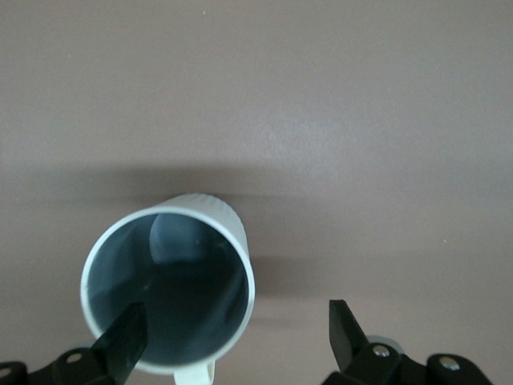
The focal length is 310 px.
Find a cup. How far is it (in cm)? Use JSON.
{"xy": [175, 257], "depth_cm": 23.7}
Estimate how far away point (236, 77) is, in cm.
22.5
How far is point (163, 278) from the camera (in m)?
0.229
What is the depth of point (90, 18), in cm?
21.7
